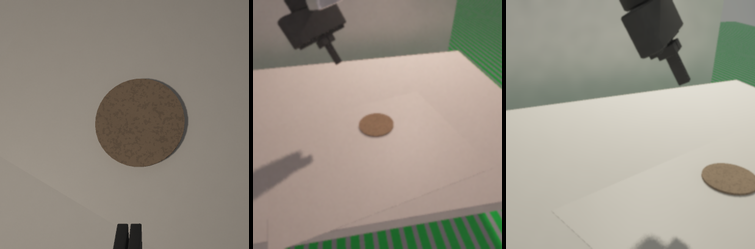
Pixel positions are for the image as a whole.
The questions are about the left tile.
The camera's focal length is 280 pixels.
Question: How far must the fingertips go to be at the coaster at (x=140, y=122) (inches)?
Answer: 6.6

